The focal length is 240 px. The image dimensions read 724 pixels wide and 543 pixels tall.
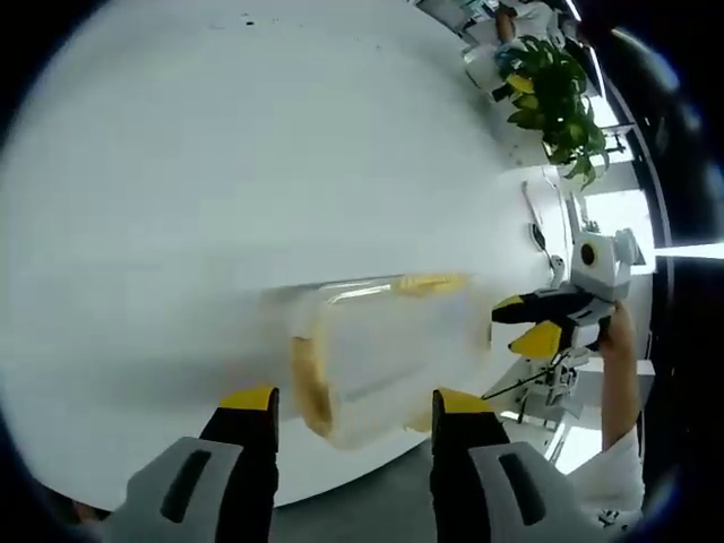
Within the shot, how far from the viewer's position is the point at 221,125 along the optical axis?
147 mm

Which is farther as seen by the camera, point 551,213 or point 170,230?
point 551,213

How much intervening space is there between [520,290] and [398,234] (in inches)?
13.64

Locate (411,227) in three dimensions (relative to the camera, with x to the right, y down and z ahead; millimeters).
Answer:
(56, -56, 249)

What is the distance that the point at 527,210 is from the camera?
47.3 centimetres

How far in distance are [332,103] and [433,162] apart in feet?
0.50

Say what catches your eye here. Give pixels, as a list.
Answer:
- leafy plant (554, 96)
- yellow latch (311, 389)
- clear plastic food container (384, 356)

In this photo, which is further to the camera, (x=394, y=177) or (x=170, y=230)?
(x=394, y=177)

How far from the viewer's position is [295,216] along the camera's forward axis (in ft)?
0.60

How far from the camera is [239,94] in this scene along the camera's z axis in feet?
0.50

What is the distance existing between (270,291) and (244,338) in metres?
0.04

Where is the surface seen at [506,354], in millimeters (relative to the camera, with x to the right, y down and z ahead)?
(277, 140, 372)

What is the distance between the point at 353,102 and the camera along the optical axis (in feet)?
0.71

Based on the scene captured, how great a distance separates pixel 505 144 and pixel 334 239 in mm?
541

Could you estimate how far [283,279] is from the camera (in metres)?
0.18

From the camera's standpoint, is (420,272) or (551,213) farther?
(551,213)

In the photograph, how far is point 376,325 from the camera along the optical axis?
0.704ft

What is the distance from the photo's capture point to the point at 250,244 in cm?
16.6
